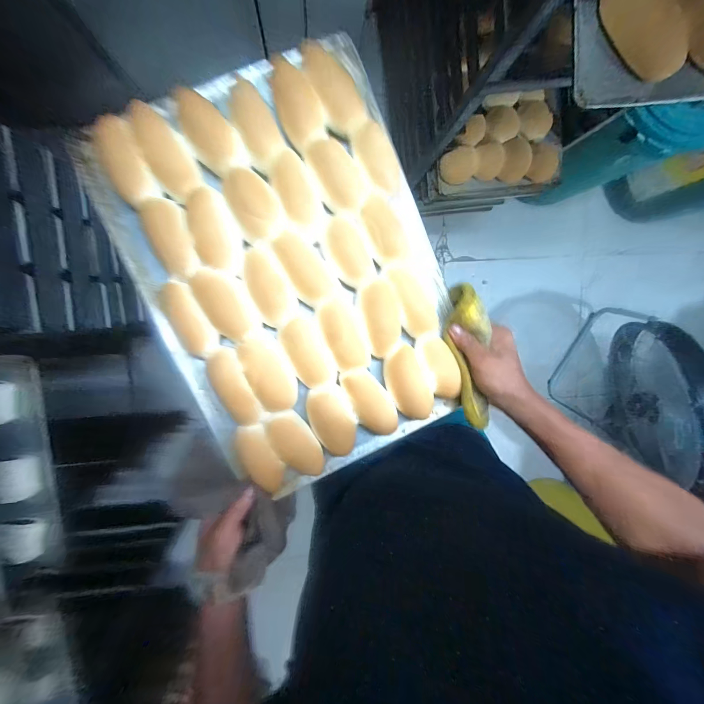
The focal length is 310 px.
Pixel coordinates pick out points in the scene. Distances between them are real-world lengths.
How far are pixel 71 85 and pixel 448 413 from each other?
72.2 cm

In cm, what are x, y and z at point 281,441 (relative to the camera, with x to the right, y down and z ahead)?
(-7.7, 9.8, 34.1)

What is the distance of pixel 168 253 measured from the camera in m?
0.31

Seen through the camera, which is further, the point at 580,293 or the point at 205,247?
the point at 580,293

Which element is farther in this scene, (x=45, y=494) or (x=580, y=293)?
(x=580, y=293)

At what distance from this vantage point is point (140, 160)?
30.0 cm

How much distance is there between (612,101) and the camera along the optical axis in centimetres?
40.8

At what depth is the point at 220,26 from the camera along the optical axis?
60.8cm

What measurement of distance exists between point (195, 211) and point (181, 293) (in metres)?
0.08

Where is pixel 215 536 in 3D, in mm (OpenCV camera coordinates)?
(-156, 211, 356)

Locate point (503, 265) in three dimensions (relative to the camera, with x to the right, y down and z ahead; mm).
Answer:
(598, -342, 1234)

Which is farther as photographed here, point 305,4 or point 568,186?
point 568,186

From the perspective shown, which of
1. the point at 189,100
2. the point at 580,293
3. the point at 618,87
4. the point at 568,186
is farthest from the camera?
the point at 580,293

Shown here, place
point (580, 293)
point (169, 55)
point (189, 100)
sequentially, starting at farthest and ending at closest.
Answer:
point (580, 293), point (169, 55), point (189, 100)

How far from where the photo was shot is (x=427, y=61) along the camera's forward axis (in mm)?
725

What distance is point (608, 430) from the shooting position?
4.207 feet

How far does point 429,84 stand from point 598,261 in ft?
3.23

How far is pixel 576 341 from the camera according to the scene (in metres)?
1.28

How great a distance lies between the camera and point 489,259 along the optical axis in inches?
46.91

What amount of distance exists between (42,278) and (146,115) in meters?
0.57

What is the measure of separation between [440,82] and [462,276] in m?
0.64

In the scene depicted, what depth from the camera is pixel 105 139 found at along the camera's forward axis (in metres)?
0.28

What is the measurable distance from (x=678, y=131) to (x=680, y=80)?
1.598ft
